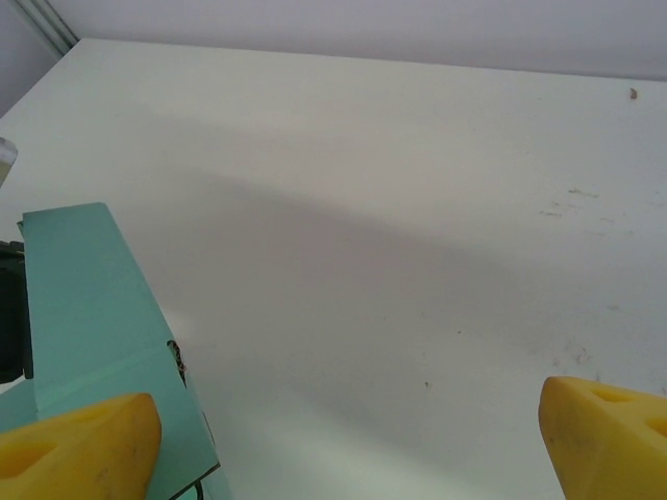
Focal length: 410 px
From the camera, how far is the spot at pixel (x=585, y=452)?
Answer:
0.077 m.
Camera distance of the spot at pixel (x=366, y=447)?
Answer:
0.263 m.
depth check: the spot at pixel (x=423, y=160) beyond the spot at pixel (x=97, y=211)? (yes/no)
Answer:
Yes.
Is it the spot at pixel (x=582, y=196) or the spot at pixel (x=94, y=181) that's farther from the camera?
Answer:
The spot at pixel (x=94, y=181).
how about the spot at pixel (x=449, y=250), is it farther than 0.21 m from the camera
(yes/no)
Answer:
Yes.
Could you tell me how far apart the spot at pixel (x=449, y=250) and the spot at pixel (x=97, y=211) really are?
Answer:
0.241 m.
